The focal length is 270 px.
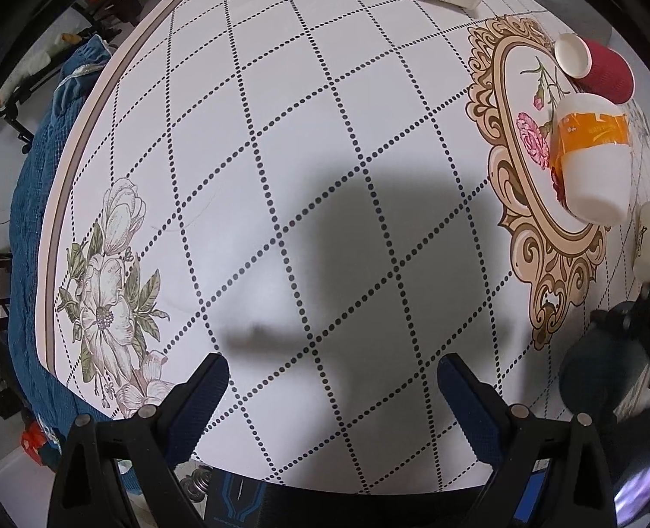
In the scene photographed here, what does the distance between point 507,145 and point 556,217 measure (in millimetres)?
151

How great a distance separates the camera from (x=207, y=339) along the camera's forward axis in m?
0.30

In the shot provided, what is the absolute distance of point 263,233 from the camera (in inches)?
11.96

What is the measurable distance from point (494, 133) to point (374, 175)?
0.23 m

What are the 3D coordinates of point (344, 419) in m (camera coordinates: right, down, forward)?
(0.025, 0.203, 0.305)

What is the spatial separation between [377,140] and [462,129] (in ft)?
0.45

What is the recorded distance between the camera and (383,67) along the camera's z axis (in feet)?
1.01

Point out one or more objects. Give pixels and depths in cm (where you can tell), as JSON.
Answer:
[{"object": "tablecloth", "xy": [286, 157], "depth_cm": 30.5}, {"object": "blue cloth", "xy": [41, 200]}, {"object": "red cup", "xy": [597, 70]}, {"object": "orange band", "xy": [594, 131]}]

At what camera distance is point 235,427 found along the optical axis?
0.30 metres

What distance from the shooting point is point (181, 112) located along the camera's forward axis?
0.977 feet

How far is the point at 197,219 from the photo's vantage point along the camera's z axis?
30.1 centimetres

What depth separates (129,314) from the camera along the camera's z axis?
29.6 cm

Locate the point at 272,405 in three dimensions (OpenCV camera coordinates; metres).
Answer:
(-0.068, 0.180, 0.301)

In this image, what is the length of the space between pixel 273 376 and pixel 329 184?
0.795 feet

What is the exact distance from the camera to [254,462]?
0.30 m
